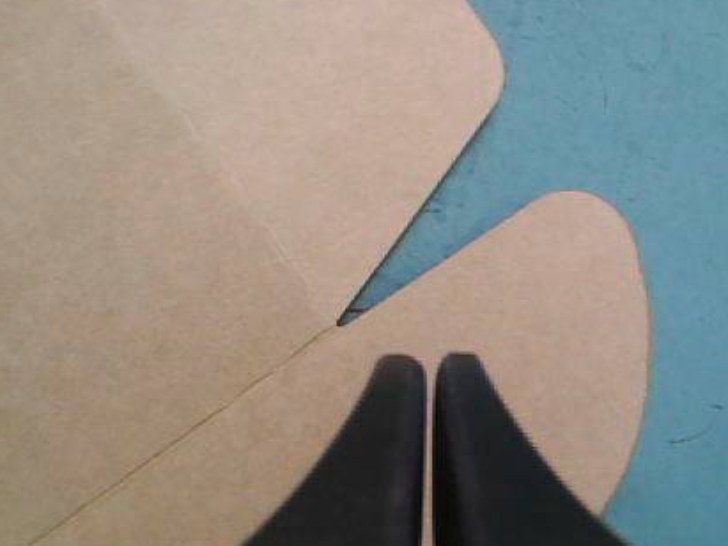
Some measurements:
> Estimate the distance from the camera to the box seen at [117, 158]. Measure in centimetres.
The box seen at [117, 158] lies at roughly 28.9 cm from the camera.
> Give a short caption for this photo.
Creased brown cardboard flaps on a blue surface
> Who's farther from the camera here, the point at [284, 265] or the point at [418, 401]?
Comparing how far the point at [284, 265] and the point at [418, 401] are from the camera, the farther is the point at [284, 265].
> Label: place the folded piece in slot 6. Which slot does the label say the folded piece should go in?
The label says it should go in slot 6.
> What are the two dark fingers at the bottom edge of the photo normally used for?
They are normally used for grasping and picking things up.
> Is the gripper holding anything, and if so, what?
No, there is nothing visibly held between its fingers.
